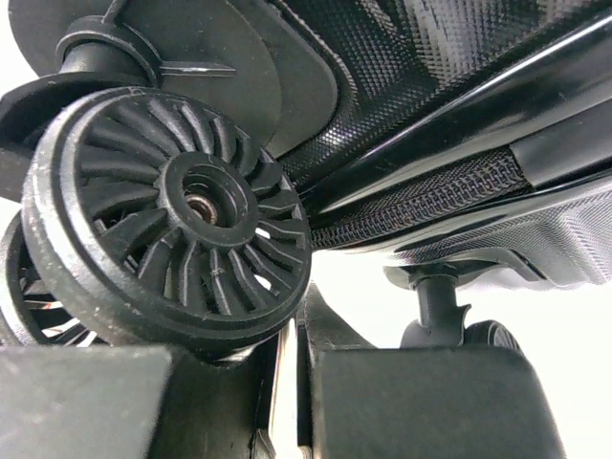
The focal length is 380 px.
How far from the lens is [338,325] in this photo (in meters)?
0.092

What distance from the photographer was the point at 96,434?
0.095 ft

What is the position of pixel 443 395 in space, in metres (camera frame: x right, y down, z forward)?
(0.011, 0.013, 0.030)

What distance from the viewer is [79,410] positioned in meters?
0.030

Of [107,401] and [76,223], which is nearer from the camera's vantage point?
[107,401]

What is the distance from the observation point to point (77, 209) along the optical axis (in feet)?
0.241

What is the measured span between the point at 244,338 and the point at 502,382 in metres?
0.056

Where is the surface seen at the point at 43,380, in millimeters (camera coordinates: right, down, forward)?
(-22, 13, 32)

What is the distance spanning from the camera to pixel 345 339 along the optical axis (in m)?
0.082

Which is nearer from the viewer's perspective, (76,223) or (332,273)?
(76,223)

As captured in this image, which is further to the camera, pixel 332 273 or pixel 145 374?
pixel 332 273

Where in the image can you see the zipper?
[421, 205]

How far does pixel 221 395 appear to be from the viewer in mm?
46

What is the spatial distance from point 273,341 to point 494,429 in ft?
0.198

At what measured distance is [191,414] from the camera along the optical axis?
0.119 ft

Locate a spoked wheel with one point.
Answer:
[167, 215]

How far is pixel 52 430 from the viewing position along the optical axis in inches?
1.15

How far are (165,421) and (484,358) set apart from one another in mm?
27
